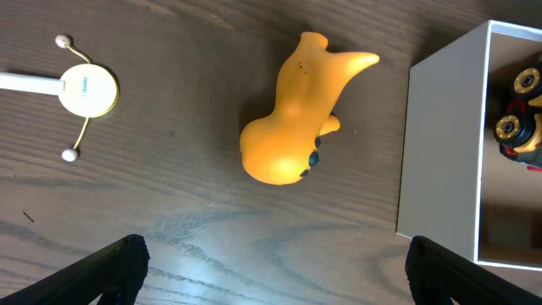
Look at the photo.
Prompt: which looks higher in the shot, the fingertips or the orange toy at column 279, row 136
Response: the orange toy at column 279, row 136

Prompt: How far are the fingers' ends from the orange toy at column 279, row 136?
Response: 13.5 centimetres

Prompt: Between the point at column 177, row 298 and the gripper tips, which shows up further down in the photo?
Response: the point at column 177, row 298

